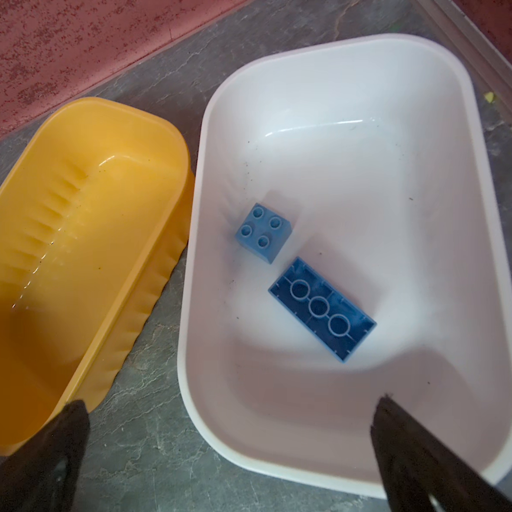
Input: Which way should the yellow container at x=45, y=296 slide to get closer to the centre of the photo, left or right?
Output: Right.
Input: Measuring the blue lego at x=322, y=309's sideways offset from the gripper along the camera's left-to-right axis, is it positive or negative?
Output: Positive.
